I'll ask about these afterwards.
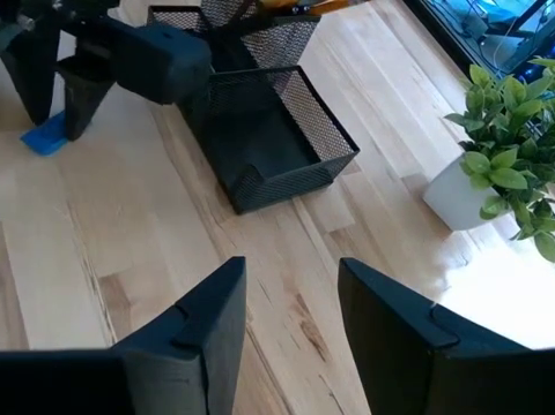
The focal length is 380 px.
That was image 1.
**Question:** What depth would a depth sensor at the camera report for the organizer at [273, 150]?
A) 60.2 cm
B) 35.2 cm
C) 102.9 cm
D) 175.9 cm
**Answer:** B)

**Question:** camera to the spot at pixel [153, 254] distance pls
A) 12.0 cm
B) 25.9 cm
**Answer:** B)

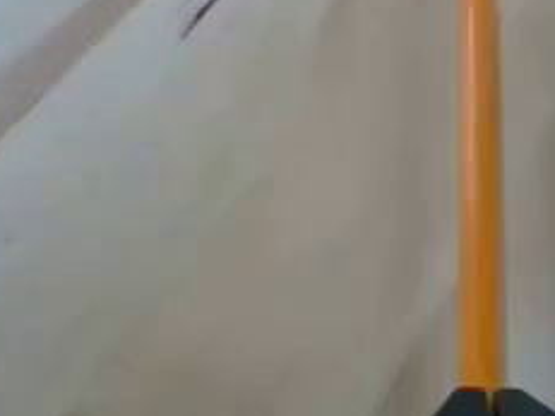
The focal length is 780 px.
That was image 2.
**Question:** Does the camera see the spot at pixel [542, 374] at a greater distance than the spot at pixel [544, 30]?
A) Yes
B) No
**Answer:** B)

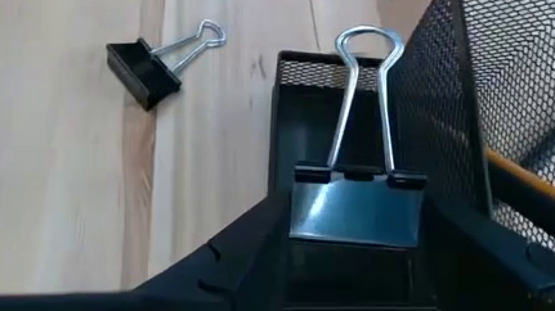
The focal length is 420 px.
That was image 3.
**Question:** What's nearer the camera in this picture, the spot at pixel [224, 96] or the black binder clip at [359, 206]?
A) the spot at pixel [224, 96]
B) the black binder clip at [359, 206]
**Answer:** B)

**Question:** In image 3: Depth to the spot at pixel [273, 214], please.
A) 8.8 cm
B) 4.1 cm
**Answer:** A)

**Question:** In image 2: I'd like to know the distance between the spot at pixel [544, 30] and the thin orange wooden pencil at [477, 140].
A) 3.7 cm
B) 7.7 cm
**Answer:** A)

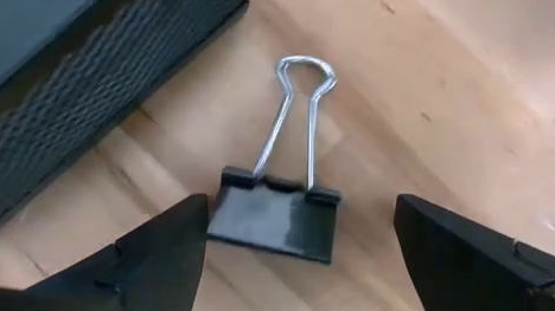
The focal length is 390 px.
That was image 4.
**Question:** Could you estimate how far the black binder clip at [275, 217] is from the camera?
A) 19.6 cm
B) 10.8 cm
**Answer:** B)

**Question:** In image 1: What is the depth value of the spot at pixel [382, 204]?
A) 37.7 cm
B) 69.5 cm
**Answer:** A)

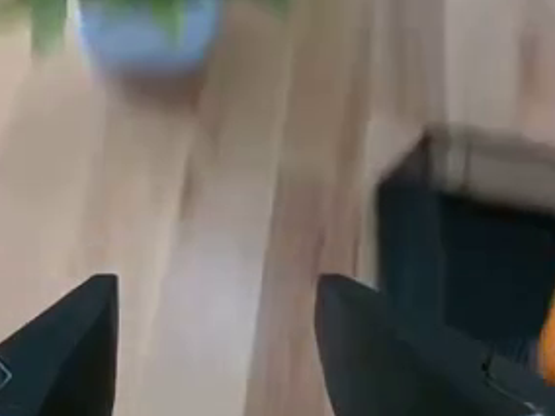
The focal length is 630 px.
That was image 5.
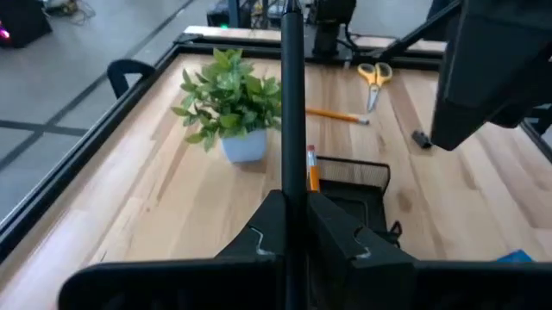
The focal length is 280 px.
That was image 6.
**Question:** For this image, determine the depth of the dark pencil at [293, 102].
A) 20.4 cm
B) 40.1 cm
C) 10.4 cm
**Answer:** C)

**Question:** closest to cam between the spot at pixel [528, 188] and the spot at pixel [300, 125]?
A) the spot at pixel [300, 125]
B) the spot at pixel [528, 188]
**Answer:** A)

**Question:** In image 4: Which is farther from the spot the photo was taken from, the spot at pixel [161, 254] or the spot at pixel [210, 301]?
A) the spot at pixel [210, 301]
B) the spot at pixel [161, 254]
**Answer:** A)

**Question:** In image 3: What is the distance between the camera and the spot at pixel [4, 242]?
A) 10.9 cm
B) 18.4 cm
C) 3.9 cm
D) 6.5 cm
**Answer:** B)

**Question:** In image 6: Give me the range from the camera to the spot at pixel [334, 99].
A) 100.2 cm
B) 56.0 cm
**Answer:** B)

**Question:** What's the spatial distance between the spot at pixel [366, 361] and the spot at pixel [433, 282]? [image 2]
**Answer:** 2.1 cm.

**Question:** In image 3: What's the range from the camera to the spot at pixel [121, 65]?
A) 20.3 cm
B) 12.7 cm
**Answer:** A)

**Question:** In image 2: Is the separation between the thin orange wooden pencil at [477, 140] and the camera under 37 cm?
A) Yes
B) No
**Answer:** A)

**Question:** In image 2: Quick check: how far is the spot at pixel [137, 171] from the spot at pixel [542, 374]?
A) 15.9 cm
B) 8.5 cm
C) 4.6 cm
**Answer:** B)

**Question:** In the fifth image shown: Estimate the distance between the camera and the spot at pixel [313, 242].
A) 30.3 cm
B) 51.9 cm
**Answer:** A)

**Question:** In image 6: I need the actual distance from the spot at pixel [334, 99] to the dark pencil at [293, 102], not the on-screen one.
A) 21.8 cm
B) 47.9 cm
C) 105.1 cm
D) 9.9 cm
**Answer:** B)

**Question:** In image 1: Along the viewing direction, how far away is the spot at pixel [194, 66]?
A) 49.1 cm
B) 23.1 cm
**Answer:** B)

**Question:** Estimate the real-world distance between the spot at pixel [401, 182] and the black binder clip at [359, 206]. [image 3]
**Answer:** 1.2 cm.

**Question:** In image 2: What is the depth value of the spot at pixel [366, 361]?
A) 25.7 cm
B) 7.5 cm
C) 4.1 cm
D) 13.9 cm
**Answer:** D)

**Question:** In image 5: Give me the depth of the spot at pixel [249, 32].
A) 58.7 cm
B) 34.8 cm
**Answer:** B)

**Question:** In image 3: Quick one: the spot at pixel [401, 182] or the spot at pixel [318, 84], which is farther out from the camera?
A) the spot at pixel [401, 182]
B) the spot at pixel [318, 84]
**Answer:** B)

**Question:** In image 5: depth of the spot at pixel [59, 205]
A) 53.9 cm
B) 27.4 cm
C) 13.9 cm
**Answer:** B)

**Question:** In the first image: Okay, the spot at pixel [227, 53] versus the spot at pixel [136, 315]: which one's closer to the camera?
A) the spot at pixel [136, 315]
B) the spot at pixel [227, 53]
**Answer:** A)

